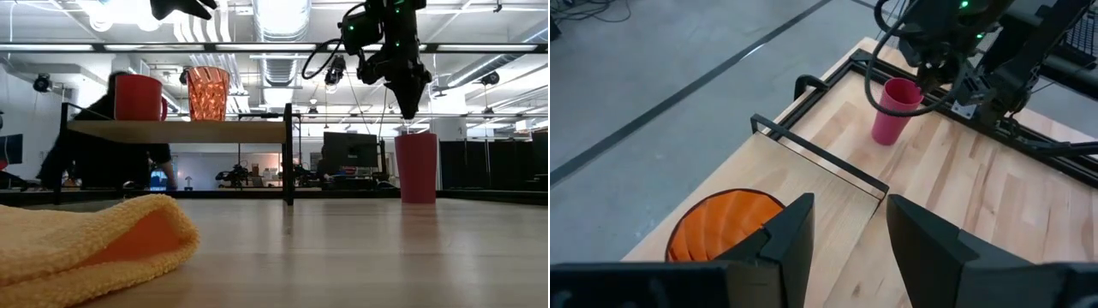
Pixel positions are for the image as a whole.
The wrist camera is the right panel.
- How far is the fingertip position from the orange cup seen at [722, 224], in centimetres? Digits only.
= 16.5
